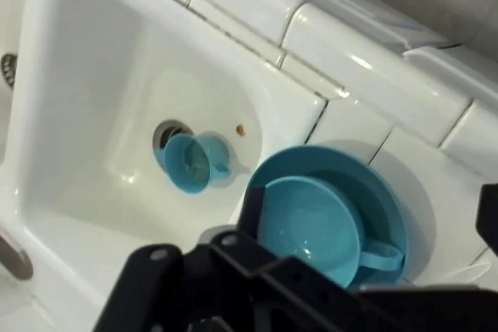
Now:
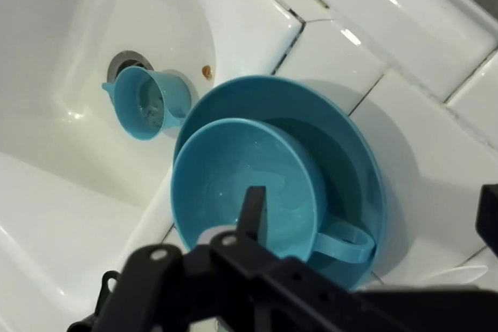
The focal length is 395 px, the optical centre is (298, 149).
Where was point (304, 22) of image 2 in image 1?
[327, 99]
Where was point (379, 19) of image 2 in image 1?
[382, 93]
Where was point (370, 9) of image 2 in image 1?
[374, 87]
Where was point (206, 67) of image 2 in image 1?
[239, 126]
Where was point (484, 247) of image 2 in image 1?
[486, 248]
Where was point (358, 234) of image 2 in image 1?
[390, 249]
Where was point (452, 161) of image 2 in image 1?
[451, 188]
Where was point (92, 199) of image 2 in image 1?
hidden
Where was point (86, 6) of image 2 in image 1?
[131, 87]
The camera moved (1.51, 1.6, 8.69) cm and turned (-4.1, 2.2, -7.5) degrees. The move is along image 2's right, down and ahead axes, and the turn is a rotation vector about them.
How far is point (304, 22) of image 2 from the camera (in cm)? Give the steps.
Same point in image 1: (327, 99)
Lens distortion: small
With the camera's turn undone = (327, 99) rotated by (4.1, -2.2, 7.5) degrees = (320, 73)
Disparity in y = 73 - 22 = 51 px
Pixels from centre = 73 - 149 = -76 px
Depth = (focal length · move down - pixels from centre · move ahead) / disparity = (395 · 1.6 - (-76) · 8.69) / 51 = (632 - (-660.44)) / 51 = 1292.44 / 51 = 25.3 cm
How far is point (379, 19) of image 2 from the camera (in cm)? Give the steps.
Same point in image 1: (382, 93)
Lens distortion: small
With the camera's turn undone = (382, 93) rotated by (4.1, -2.2, 7.5) degrees = (376, 75)
Disparity in y = 75 - 19 = 56 px
Pixels from centre = 75 - 149 = -74 px
Depth = (focal length · move down - pixels from centre · move ahead) / disparity = (395 · 1.6 - (-74) · 8.69) / 56 = (632 - (-643.06)) / 56 = 1275.06 / 56 = 22.8 cm
